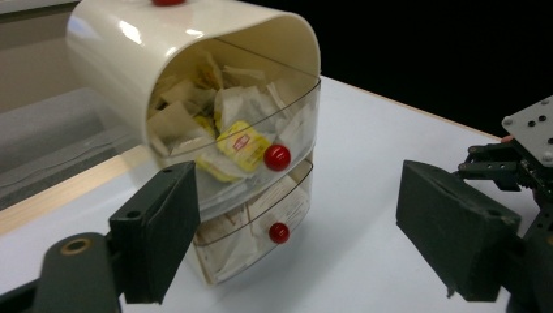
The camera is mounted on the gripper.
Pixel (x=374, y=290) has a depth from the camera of 24.8 centimetres.
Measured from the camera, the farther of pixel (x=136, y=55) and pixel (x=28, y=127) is pixel (x=28, y=127).
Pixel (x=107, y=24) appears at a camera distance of 16.8 centimetres.
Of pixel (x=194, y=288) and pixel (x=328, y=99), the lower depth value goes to pixel (x=194, y=288).
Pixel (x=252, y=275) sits 26.1 centimetres from the camera.
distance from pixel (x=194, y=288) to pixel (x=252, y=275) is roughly 5.2 centimetres
